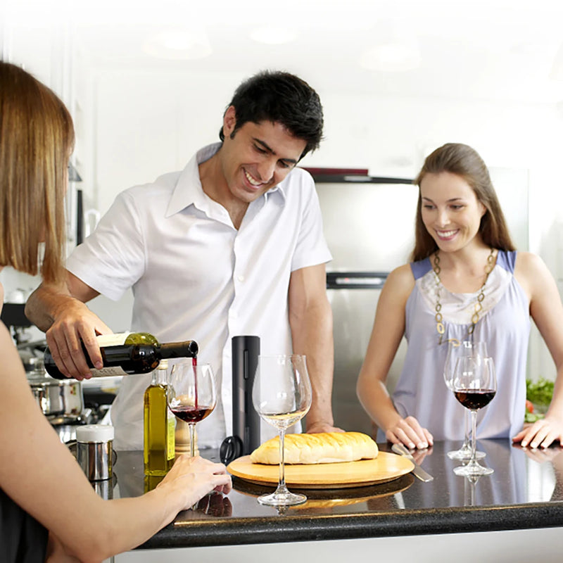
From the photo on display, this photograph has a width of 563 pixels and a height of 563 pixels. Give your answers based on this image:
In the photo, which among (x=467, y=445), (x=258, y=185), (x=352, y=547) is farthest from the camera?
(x=258, y=185)

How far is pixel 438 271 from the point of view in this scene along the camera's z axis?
2.32m

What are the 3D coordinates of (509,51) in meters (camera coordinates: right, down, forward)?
(1.27, -1.28, 4.11)

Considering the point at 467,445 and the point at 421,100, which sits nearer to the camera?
the point at 467,445

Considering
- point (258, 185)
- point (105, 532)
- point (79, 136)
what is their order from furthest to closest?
point (79, 136), point (258, 185), point (105, 532)

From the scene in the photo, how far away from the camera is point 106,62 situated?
392 centimetres

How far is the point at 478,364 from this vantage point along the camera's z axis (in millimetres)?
1541

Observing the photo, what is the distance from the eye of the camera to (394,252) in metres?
3.88

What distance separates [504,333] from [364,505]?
108 cm

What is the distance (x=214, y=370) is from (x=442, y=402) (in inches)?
27.4

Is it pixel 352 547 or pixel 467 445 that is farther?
pixel 467 445

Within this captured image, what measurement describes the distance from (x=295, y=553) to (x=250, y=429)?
16.6 inches

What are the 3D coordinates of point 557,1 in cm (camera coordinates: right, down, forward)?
(149, -151, 398)

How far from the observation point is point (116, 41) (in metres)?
3.85

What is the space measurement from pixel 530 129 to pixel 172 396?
3599mm

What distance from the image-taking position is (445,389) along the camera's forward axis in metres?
2.18

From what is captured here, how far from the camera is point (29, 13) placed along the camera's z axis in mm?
3637

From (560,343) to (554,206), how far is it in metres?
2.36

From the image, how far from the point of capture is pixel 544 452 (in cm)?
169

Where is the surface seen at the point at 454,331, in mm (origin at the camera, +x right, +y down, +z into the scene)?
(511, 146, 2172)

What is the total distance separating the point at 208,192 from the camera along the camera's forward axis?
2066 mm

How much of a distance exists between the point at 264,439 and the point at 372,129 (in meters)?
2.53

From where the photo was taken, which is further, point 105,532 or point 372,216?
point 372,216
